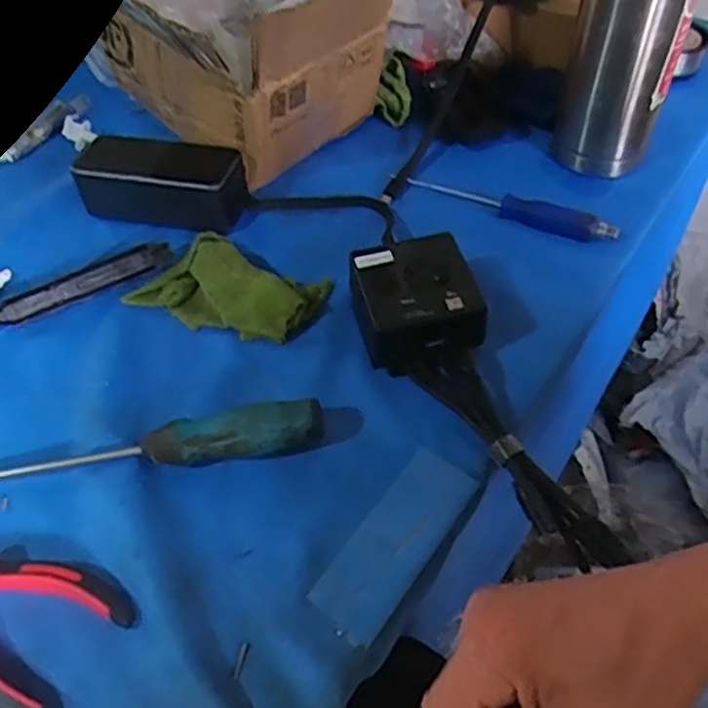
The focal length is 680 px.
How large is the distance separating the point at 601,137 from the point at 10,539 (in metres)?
0.512

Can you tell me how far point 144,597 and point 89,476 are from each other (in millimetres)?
89

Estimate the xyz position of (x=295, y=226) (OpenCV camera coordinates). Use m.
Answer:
(-0.047, -0.103, 0.552)

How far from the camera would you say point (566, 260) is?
50.9 cm

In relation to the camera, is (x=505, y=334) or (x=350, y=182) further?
(x=350, y=182)

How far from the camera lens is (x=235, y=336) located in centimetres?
47.5

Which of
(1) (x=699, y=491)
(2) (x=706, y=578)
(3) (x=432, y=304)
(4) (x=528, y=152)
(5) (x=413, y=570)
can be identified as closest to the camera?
(2) (x=706, y=578)

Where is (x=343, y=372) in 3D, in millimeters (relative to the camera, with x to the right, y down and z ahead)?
(-7, 12, 455)

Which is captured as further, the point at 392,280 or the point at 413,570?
the point at 392,280

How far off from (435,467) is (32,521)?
9.32 inches

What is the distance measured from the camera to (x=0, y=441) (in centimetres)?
43.1

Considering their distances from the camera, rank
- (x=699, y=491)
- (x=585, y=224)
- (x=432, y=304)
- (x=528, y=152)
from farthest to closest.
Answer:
1. (x=699, y=491)
2. (x=528, y=152)
3. (x=585, y=224)
4. (x=432, y=304)

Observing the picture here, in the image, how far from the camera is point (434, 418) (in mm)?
422

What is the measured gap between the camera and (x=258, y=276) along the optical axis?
1.570ft

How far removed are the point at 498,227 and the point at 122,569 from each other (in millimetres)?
360

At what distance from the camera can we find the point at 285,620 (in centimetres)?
35.1

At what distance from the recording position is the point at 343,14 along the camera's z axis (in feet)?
1.661

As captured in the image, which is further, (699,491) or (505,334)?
(699,491)

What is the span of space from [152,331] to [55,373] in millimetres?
69

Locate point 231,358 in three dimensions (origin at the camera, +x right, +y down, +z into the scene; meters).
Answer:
(-0.083, 0.003, 0.460)

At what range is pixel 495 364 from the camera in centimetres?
44.9

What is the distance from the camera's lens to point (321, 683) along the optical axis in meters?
0.333

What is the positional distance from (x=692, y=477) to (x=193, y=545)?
775 millimetres
